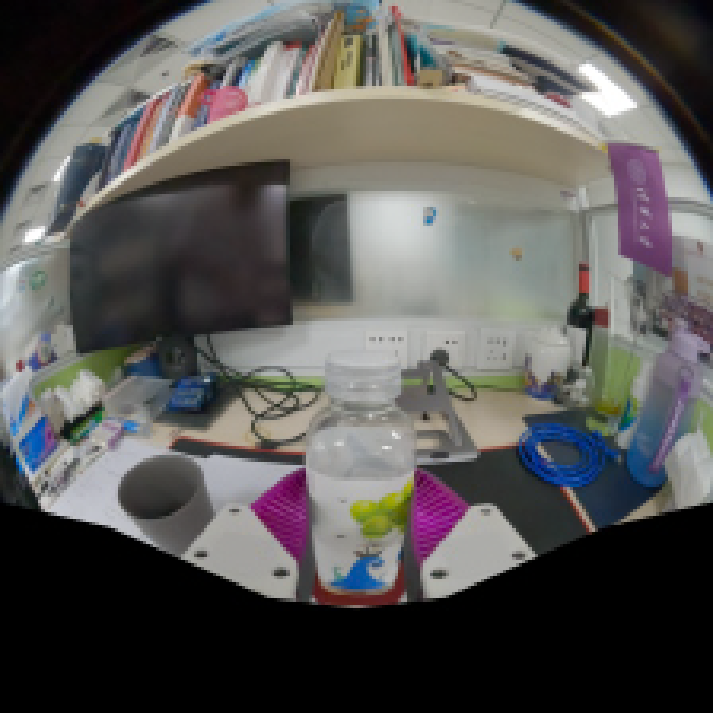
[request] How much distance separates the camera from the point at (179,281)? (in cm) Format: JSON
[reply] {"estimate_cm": 43}
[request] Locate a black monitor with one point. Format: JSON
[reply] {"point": [183, 256]}
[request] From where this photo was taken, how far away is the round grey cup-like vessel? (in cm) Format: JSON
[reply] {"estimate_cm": 18}
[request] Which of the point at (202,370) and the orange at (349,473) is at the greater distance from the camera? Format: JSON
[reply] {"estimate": null}
